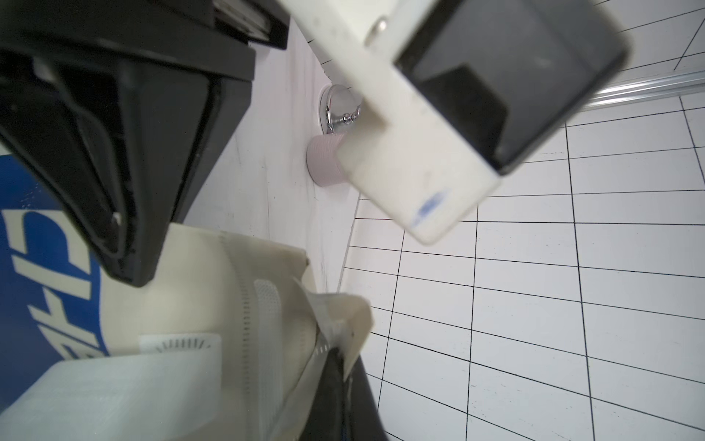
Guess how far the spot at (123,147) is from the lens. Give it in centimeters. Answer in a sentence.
Along the camera's viewing axis, the spot at (123,147) is 7.4cm out.
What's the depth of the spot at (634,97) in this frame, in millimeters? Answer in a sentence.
The spot at (634,97) appears at a camera distance of 490mm.
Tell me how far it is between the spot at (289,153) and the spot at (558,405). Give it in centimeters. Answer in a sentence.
The spot at (558,405) lies at a distance from the spot at (289,153) of about 59.3cm.
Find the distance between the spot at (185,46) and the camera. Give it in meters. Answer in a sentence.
From the lens, the spot at (185,46) is about 0.062m away.
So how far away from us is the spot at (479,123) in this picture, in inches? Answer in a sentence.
The estimated depth of the spot at (479,123) from the camera is 2.0in.
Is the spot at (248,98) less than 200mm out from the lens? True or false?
true
